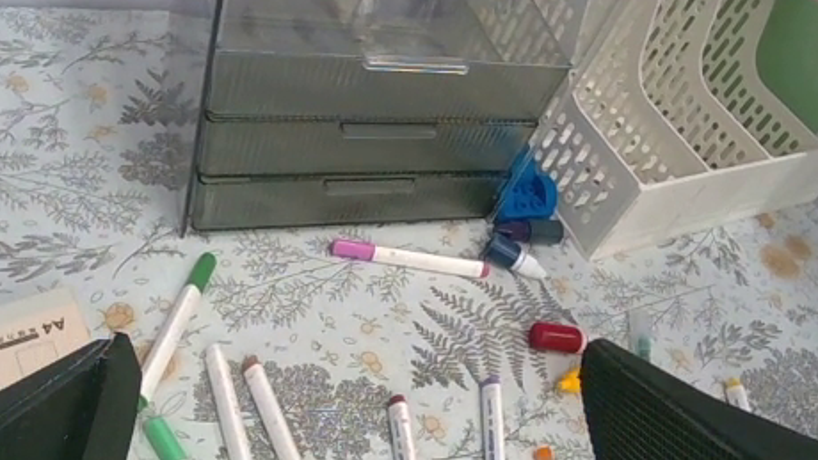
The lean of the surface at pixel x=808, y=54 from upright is 6°.
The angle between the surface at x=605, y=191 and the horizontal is 90°.
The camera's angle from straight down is 45°.
